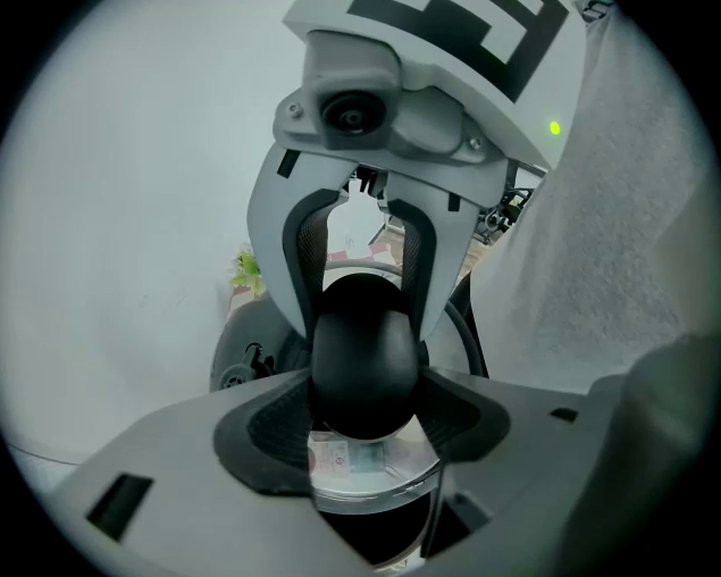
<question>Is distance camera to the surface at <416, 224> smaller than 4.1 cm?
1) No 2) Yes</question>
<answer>1)</answer>
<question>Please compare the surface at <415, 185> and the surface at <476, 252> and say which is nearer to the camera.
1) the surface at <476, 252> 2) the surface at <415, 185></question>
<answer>2)</answer>
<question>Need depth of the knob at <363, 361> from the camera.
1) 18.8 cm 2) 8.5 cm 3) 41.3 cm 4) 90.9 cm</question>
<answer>2)</answer>
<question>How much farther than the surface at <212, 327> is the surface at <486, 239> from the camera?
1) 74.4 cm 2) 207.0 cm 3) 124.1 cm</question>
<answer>3)</answer>
